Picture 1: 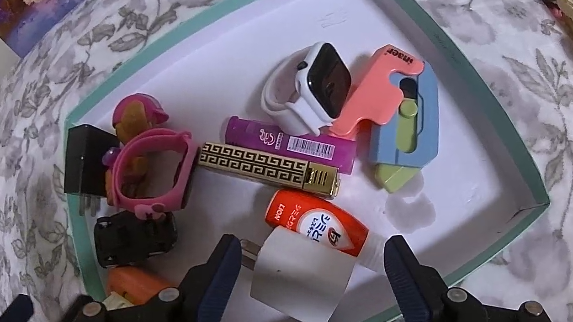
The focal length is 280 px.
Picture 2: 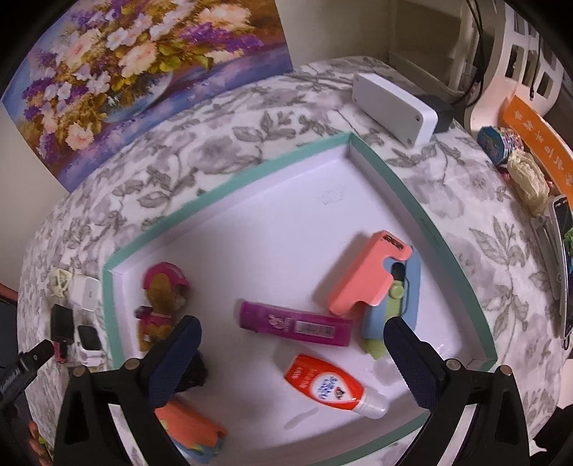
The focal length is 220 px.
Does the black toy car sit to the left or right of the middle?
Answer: Left.
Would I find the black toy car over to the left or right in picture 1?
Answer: Left.
